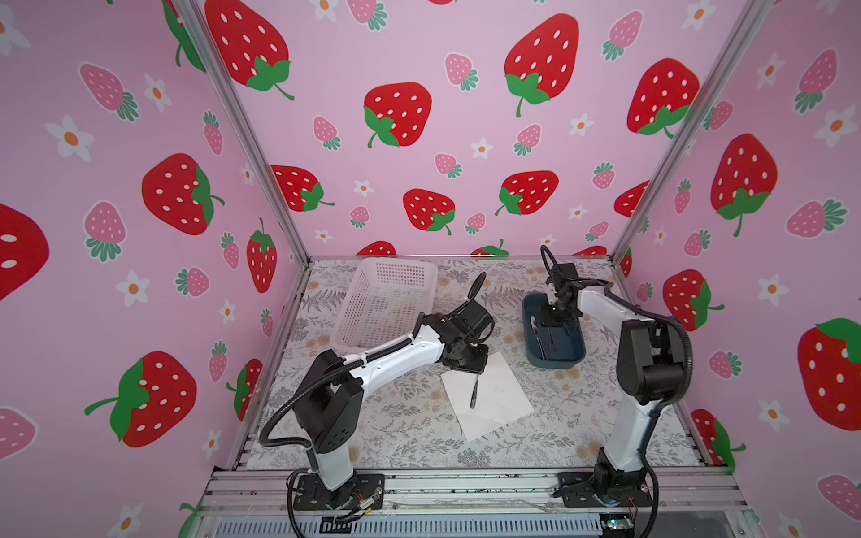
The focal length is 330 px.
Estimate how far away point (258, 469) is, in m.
0.79
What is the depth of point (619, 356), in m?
0.57
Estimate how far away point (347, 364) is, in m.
0.48
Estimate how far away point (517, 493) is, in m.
0.77
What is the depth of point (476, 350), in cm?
76.8
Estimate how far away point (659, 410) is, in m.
0.57
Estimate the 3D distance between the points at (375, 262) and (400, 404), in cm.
46.7
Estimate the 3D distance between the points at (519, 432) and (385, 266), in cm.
65.1
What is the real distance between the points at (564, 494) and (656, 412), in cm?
32.7
